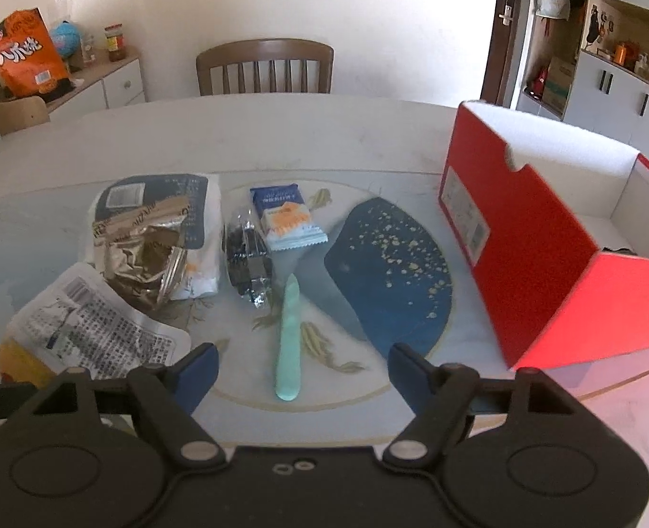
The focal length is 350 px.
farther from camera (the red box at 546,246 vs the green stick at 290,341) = The green stick.
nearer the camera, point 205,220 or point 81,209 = Point 205,220.
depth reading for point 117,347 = 174 mm.
